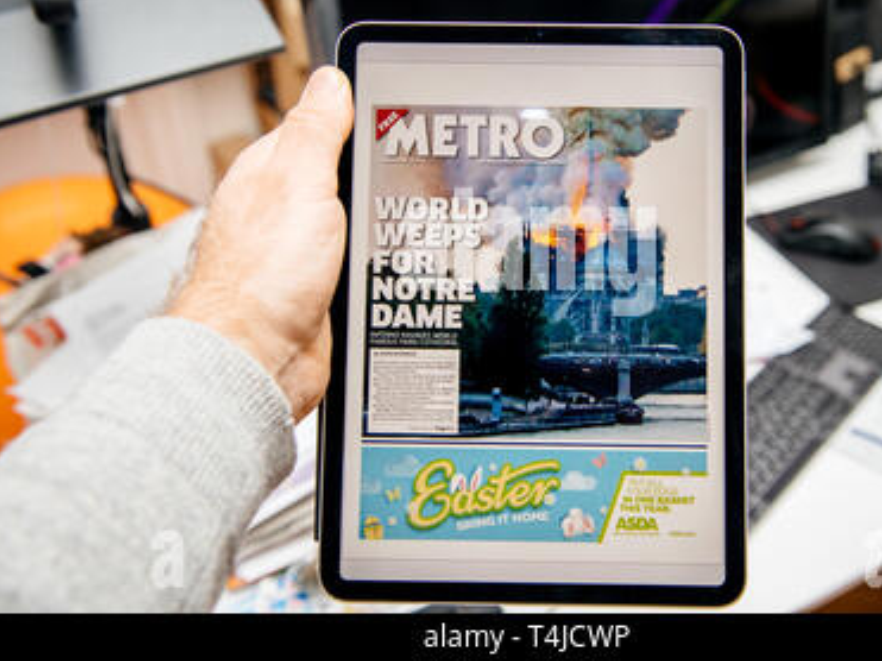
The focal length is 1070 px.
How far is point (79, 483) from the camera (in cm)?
59.6
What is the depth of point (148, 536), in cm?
60.1
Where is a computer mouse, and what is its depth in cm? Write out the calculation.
Location: (828, 238)
Endpoints: (778, 231), (880, 248)
Size in the image = √((880 - 778)² + (248 - 231)²) = 103 px
Actual size ≈ 11.1 cm
Distance = focal length × actual size / size in the image = 1070 × 11.1 / 103 = 115.3 cm
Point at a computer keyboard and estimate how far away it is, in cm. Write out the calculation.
Location: (809, 398)
Endpoints: (750, 517), (864, 322)
Size in the image = √((864 - 750)² + (517 - 322)²) = 226 px
Actual size ≈ 20.9 cm
Distance = focal length × actual size / size in the image = 1070 × 20.9 / 226 = 99.0 cm
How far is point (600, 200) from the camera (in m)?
0.727
